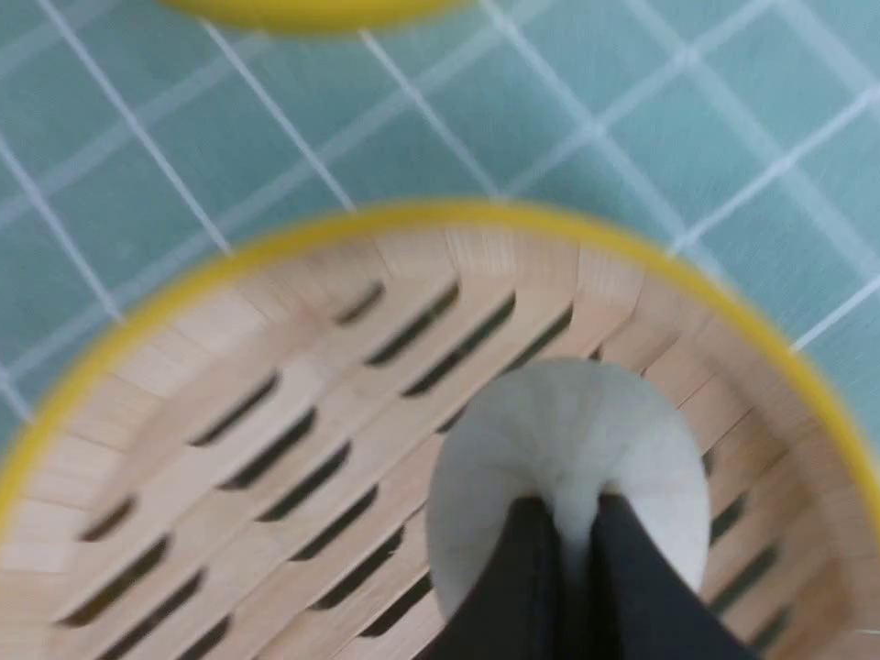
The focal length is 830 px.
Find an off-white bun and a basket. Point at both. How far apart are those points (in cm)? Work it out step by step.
Off-white bun: at (568, 434), depth ≈ 11.9 cm
Basket: at (198, 530), depth ≈ 23.1 cm
Difference in the image plane ≈ 10.5 cm
Depth difference = 23.1 − 11.9 = 11.2 cm
Distance = √(difference in the image plane² + depth difference²) = √(10.5² + 11.2²) = 15.4 cm
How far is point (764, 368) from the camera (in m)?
0.212
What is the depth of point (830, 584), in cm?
22.7
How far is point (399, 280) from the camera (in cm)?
24.3
